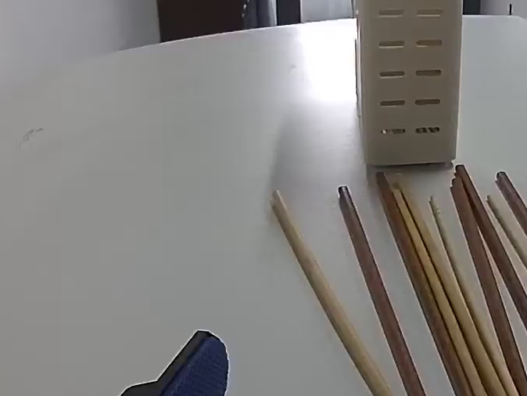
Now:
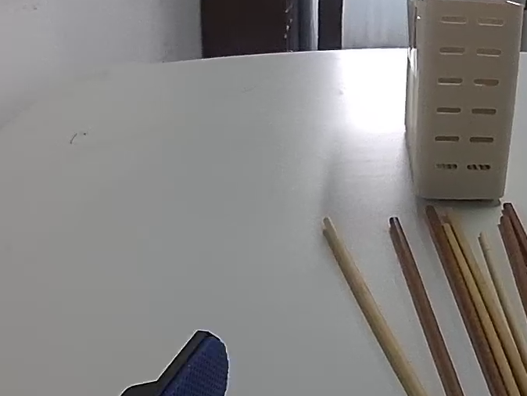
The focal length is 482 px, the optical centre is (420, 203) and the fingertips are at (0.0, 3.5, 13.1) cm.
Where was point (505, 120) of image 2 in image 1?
[451, 81]
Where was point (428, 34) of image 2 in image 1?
out of view
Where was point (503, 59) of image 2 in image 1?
[446, 19]
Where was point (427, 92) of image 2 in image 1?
[368, 57]
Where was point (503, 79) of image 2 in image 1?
[447, 39]
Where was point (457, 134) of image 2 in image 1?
[403, 97]
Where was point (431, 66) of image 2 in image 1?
[370, 30]
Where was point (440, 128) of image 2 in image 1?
[385, 93]
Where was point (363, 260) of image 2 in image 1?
[311, 232]
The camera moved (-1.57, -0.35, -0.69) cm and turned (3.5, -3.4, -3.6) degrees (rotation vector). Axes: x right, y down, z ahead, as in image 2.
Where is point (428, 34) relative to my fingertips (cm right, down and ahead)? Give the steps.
Same point in image 1: out of view, so can't triangulate
Depth by eye ≈ 32.4 cm
Right of the camera ≈ 0.5 cm
Down from the camera ≈ -11.9 cm
From the fingertips = (right, down, depth) - fingertips = (0.5, -11.9, 32.4) - (0.0, 3.5, 13.1) = (0.5, -15.4, 19.3) cm
Between the fingers? no
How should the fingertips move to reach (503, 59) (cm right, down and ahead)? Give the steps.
Same point in image 1: (446, 19)
Lens distortion: too large to triangulate
Depth by eye ≈ 32.6 cm
Right of the camera ≈ 5.9 cm
Down from the camera ≈ -10.2 cm
From the fingertips = (right, down, depth) - fingertips = (5.9, -10.2, 32.6) - (0.0, 3.5, 13.1) = (5.9, -13.7, 19.5) cm
Between the fingers? no
